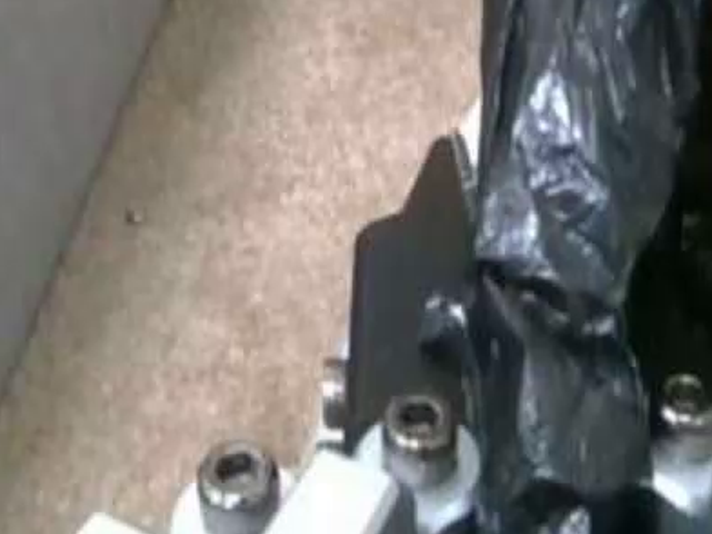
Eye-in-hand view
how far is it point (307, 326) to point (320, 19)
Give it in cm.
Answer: 21.4
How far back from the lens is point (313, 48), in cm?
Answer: 63.9
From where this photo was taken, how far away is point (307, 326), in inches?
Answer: 20.4
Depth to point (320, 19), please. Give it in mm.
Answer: 655
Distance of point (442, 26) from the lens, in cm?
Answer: 63.9
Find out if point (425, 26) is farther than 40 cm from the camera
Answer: Yes
